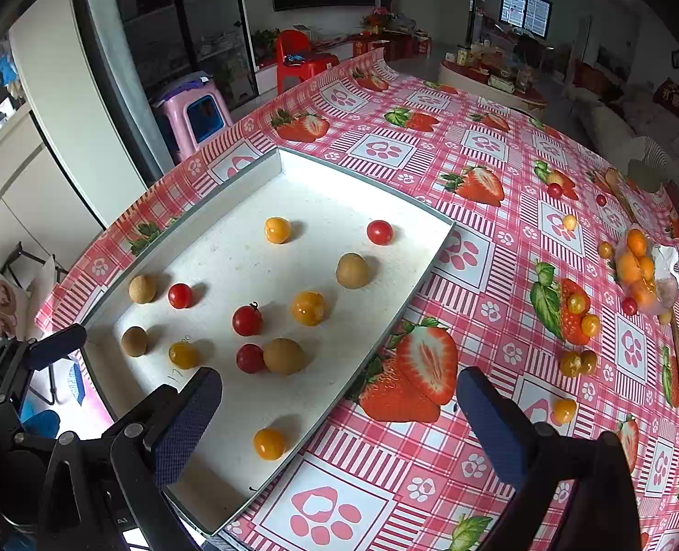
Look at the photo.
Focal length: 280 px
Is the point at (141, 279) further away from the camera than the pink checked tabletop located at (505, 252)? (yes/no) No.
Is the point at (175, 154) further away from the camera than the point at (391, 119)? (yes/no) Yes.
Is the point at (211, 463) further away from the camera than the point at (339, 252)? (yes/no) No.
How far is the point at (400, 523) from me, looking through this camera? It's about 126 mm away.
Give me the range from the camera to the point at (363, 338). About 197 mm from the camera.
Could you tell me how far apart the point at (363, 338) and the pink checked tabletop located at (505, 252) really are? Somewhere around 170 mm.
